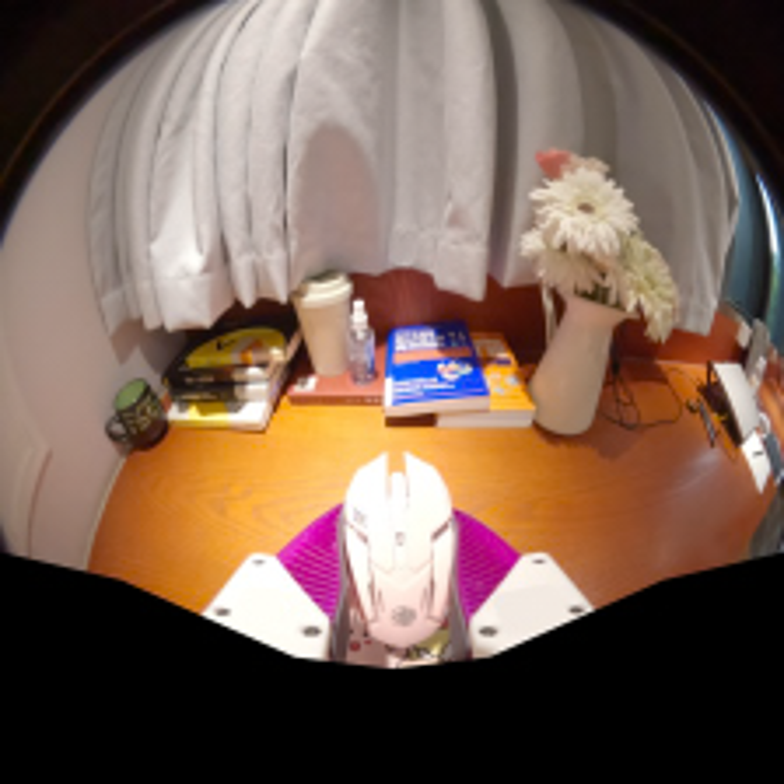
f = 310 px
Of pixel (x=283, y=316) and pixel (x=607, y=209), pixel (x=607, y=209) is higher.
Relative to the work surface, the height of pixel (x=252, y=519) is zero centimetres.
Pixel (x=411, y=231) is twenty-four centimetres above the work surface.
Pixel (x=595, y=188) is thirty-five centimetres above the work surface.
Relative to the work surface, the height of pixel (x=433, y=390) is five centimetres.
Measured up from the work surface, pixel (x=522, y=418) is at two centimetres.
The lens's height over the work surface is thirty-three centimetres.
